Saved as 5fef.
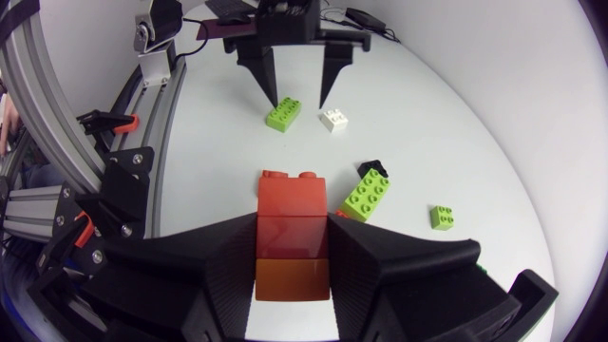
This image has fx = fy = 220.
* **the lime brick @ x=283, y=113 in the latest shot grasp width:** 1.4in.
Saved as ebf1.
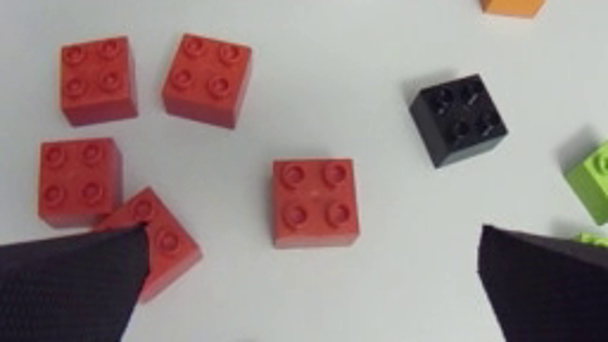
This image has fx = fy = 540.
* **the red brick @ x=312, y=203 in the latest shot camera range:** 7.9in.
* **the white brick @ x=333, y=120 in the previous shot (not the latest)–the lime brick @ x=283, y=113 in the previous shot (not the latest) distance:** 3.1in.
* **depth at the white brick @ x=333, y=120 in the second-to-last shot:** 13.2in.
